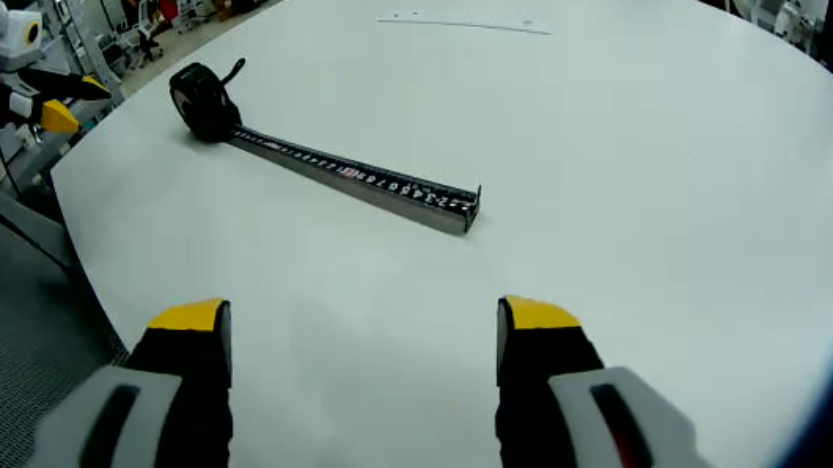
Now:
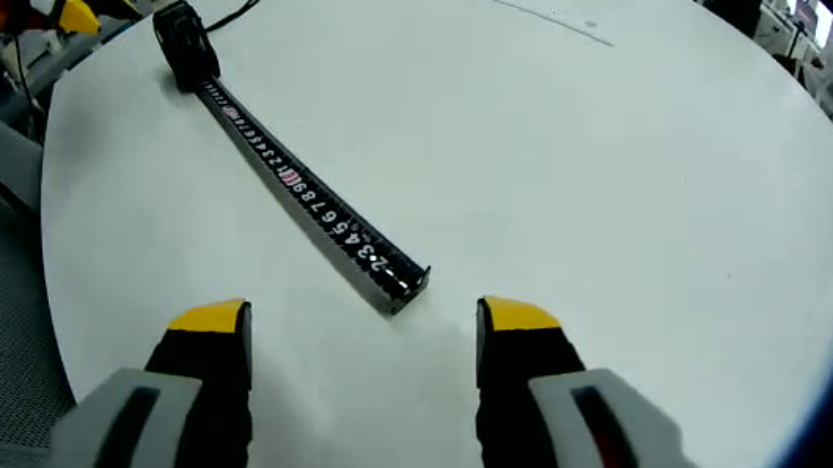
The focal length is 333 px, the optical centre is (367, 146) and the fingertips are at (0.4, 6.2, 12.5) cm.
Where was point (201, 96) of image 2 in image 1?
[233, 142]
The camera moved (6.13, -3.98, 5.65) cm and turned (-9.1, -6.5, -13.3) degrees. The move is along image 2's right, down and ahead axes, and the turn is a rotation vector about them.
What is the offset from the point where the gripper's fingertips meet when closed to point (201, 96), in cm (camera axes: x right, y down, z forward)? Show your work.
Same point in image 1: (233, 142)
Lens distortion: too large to triangulate
Depth by eye ≈ 28.4 cm
Right of the camera ≈ -15.6 cm
Down from the camera ≈ -4.7 cm
From the fingertips = (right, down, depth) - fingertips = (-15.6, -4.7, 28.4) - (0.4, 6.2, 12.5) = (-16.0, -10.9, 15.9) cm
Would the fingertips close on that exact spot? no
